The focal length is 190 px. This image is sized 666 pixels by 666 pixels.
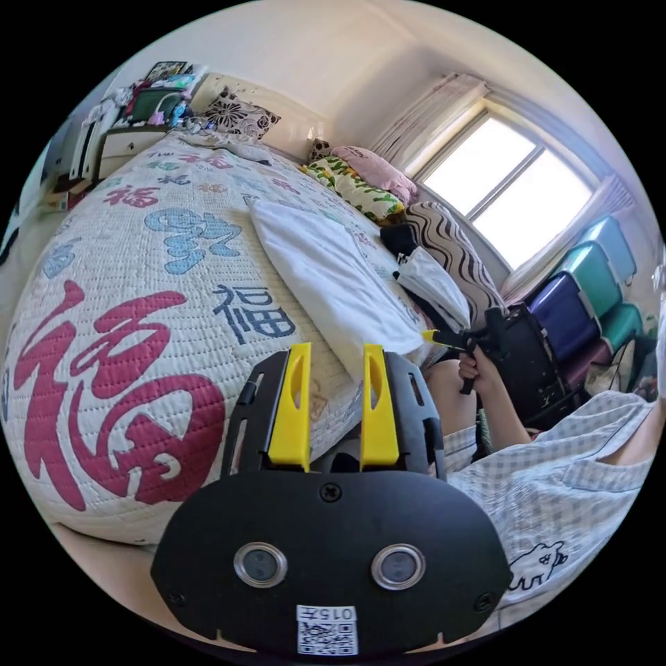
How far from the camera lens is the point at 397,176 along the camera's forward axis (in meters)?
1.316

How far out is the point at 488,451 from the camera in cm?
42.5

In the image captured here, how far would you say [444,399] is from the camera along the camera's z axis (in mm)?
440

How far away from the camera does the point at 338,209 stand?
828 mm

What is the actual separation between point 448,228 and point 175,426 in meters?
1.598

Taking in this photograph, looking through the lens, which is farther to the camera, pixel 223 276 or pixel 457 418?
pixel 457 418

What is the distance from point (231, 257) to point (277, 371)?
0.236 meters

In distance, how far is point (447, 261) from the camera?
105.3 centimetres

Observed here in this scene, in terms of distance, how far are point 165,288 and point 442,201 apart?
217.1cm

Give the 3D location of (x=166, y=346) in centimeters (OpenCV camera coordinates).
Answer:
(-13.6, 0.5, 12.1)

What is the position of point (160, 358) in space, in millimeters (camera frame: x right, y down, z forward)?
(-134, 14, 112)

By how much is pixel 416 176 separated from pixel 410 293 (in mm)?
2162

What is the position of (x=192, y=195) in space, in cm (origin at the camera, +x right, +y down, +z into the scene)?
(-29.6, -29.8, 26.8)

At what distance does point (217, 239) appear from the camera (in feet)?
0.817

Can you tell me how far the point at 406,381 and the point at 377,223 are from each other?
5.378ft

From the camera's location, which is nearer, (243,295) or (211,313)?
(211,313)

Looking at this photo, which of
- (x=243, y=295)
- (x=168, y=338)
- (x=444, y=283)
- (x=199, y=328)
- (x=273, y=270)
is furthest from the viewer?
(x=444, y=283)

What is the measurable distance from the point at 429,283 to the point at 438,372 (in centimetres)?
28.5

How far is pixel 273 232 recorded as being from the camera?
0.316 m

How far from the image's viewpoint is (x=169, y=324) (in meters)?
0.135

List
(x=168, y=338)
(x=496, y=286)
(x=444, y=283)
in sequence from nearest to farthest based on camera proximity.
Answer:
(x=168, y=338)
(x=444, y=283)
(x=496, y=286)

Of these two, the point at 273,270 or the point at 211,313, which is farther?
the point at 273,270

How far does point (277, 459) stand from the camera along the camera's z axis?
0.199 ft
